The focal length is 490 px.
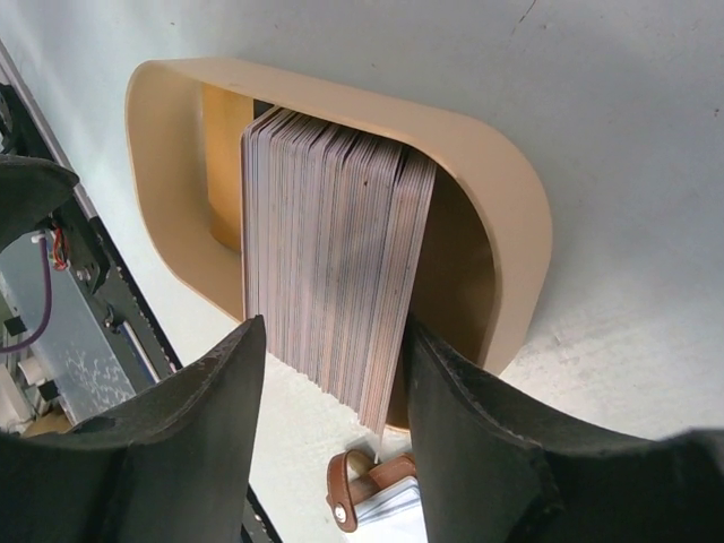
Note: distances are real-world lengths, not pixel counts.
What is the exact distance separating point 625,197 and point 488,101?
0.048m

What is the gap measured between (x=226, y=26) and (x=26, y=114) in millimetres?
312

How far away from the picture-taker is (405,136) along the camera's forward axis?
124 mm

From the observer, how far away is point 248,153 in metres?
0.150

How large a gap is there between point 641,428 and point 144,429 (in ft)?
0.491

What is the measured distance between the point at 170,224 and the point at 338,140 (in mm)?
141

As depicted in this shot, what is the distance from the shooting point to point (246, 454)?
11.6 cm

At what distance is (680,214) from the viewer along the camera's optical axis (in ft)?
0.423

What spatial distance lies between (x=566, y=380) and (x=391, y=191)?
93mm

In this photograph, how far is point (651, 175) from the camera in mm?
130

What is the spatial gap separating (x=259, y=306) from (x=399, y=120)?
0.083 m

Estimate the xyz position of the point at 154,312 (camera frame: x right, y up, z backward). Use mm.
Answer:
(-170, -34, -390)

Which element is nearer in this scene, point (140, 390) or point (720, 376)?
point (720, 376)

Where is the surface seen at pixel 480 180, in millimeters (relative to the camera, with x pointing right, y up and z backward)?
(29, 22, -120)

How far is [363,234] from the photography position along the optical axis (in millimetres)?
137

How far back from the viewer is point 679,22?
115 millimetres

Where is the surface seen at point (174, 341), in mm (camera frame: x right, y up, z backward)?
(-150, -55, -381)

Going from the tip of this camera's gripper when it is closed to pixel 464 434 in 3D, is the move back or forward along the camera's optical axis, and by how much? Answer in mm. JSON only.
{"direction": "back", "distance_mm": 69}

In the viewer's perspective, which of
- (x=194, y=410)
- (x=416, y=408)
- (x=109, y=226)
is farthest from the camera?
(x=109, y=226)

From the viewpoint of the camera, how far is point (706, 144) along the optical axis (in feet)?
0.395

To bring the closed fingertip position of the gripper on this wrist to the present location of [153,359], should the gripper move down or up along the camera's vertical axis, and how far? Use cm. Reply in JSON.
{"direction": "down", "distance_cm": 6.1}

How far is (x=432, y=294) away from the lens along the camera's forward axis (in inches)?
7.19

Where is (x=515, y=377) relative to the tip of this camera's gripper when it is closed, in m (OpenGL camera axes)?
(0.065, -0.022, -0.032)

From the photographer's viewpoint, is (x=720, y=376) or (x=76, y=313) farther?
(x=76, y=313)

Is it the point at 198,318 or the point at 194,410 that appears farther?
the point at 198,318

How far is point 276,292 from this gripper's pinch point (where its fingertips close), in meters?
0.030

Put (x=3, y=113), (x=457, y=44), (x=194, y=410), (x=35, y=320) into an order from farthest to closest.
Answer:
(x=35, y=320)
(x=3, y=113)
(x=457, y=44)
(x=194, y=410)
